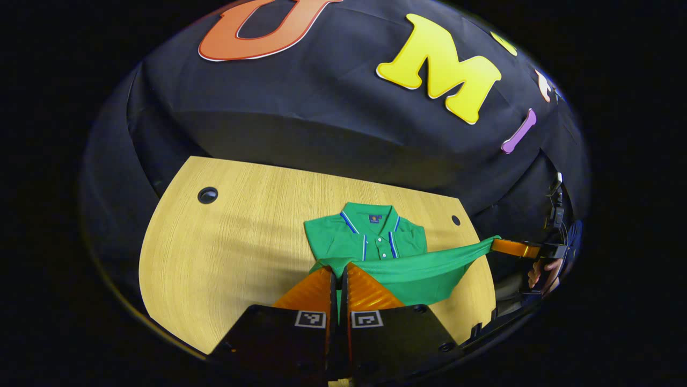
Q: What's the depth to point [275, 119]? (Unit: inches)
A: 13.2 in
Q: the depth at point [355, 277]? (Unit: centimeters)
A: 11.7 cm
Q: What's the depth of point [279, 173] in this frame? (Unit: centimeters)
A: 45.7 cm
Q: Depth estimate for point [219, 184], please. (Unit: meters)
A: 0.358 m
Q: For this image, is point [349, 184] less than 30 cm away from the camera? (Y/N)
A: N
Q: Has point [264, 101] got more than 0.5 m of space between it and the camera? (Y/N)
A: N
